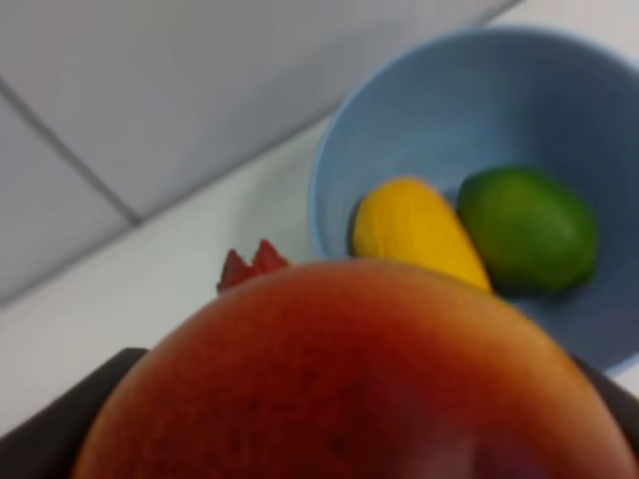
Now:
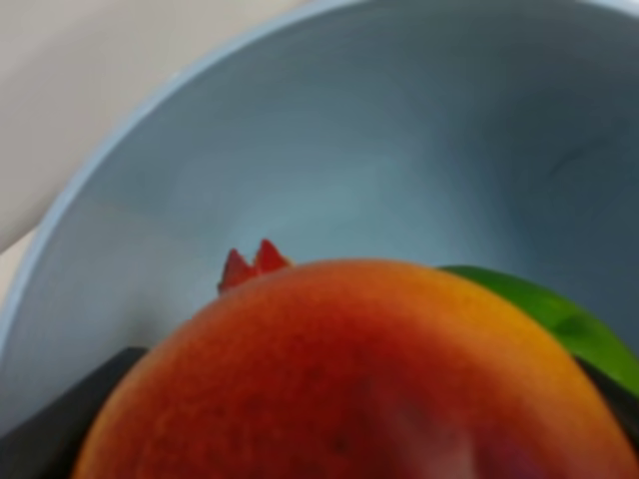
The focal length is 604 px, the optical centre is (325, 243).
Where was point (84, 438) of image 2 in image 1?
on the gripper
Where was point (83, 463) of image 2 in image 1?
on the gripper
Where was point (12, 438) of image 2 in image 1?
on the gripper
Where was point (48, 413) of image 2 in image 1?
on the gripper
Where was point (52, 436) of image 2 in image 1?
on the gripper
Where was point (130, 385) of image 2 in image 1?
on the gripper
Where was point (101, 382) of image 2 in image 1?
on the gripper
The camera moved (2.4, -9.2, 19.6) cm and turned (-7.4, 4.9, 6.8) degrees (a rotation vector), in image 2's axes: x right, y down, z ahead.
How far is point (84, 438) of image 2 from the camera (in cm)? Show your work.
In image 1: it moves with the camera, so can't triangulate
Depth ≈ 9.2 cm
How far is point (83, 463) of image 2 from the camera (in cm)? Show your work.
In image 1: it moves with the camera, so can't triangulate
Depth ≈ 8.8 cm
